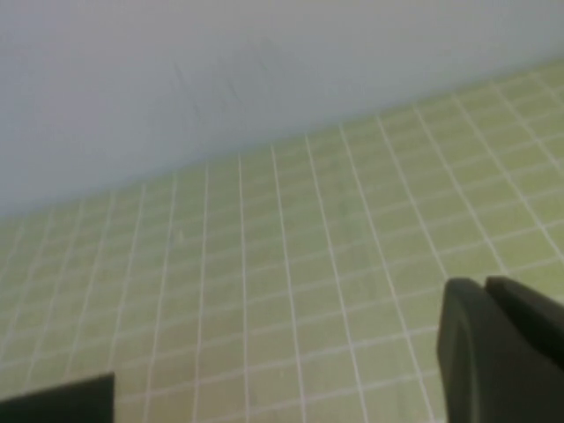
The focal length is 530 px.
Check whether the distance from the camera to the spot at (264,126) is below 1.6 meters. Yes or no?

Yes.

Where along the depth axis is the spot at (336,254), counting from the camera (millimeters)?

About 556 millimeters.

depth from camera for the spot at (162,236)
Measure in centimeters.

67.6 centimeters from the camera.

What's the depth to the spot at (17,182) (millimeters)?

Its depth is about 781 millimeters.

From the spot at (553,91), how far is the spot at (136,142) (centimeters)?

It comes to 52.4 centimeters.

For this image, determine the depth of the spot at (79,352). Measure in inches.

The camera is 22.7 inches from the spot at (79,352).

